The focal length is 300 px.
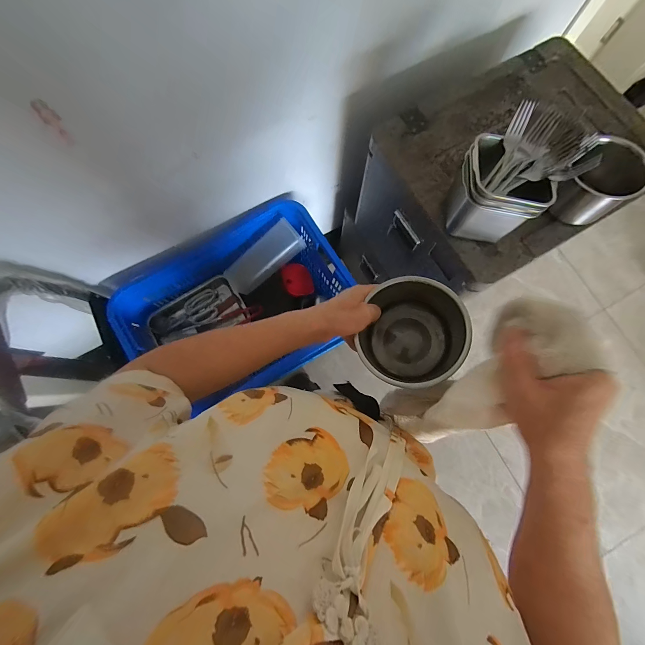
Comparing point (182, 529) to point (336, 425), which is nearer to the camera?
point (182, 529)

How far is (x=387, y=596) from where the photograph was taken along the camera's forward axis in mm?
198

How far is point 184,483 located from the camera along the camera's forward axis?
0.654ft

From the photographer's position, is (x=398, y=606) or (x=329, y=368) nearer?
(x=398, y=606)

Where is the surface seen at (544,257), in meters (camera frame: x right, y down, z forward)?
(1.023, -0.301, 1.376)

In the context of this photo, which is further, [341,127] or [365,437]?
[341,127]

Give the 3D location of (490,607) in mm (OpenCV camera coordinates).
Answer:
(120, 204, 214)

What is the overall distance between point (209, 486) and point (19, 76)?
0.551 meters

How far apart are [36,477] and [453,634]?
0.896ft

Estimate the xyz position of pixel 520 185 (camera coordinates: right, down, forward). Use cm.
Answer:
(34.5, -23.9, 52.1)

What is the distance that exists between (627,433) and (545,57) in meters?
1.463

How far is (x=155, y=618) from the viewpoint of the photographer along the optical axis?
0.145 m

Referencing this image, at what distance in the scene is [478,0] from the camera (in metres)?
0.660

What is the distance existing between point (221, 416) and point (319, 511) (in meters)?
0.105

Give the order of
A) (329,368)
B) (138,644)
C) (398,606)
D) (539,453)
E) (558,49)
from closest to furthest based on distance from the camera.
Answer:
(138,644), (398,606), (539,453), (558,49), (329,368)

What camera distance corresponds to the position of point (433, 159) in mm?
653

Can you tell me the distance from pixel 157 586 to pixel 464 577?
205 millimetres

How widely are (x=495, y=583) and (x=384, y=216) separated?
748 mm

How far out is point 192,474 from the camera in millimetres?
206

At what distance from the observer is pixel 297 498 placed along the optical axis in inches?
8.61

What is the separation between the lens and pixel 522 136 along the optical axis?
50.3 centimetres

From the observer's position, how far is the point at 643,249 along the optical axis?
4.484 feet

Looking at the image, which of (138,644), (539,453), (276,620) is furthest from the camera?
(539,453)
